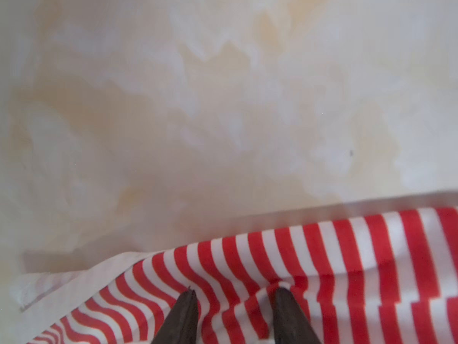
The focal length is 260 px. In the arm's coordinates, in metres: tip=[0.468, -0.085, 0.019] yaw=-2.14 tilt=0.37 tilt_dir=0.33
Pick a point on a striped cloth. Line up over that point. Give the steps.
Striped cloth: pixel (446, 300)
Going straight down, the gripper lands at: (233, 300)
Error right in the picture ~ 0.067 m
Error up in the picture ~ 0.017 m
Picture right, in the arm's axes = (cos(yaw), sin(yaw)) = (cos(-2.14), sin(-2.14)) = (-0.539, -0.842)
Picture up, in the arm's axes = (-sin(yaw), cos(yaw)) = (0.842, -0.539)
Move = error right * picture right + error up * picture up = 0.067 * (-0.539, -0.842) + 0.017 * (0.842, -0.539) = (-0.022, -0.066) m
Target = tip + move = (0.468, -0.085) + (-0.022, -0.066) = (0.446, -0.151) m
Length of the move = sqrt((-0.022)**2 + (-0.066)**2) = 0.070 m
Lined up already (within 0.02 m)? 0.070 >= 0.02, so no
